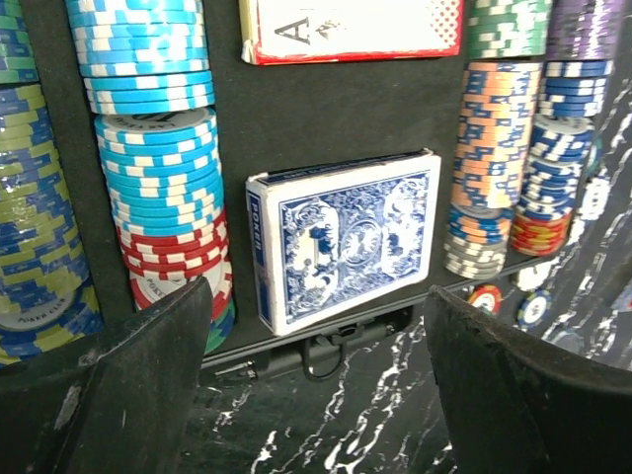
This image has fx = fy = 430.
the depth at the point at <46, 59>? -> 12.7 cm
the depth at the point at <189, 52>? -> 13.0 cm
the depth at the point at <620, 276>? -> 43.1 cm
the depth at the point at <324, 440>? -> 32.6 cm
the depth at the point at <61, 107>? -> 13.3 cm
